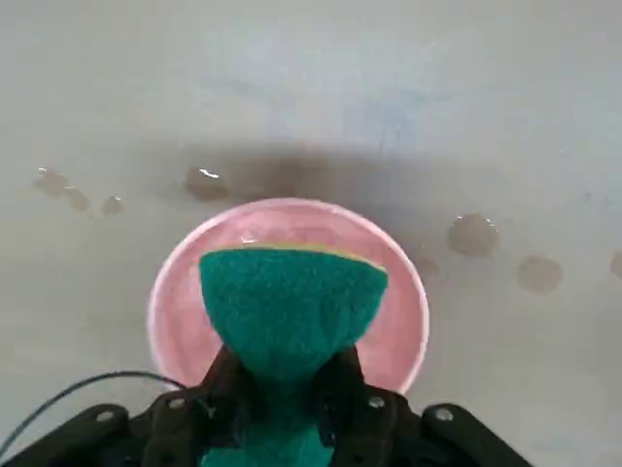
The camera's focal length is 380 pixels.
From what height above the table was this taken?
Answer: The camera is at 8.5 inches.
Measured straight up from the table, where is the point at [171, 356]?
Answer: Its height is 1.9 inches.
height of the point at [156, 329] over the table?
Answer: It's 2.0 inches up.
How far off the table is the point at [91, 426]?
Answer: It's 5.6 inches up.
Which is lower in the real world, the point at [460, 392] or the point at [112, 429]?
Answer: It's the point at [460, 392].
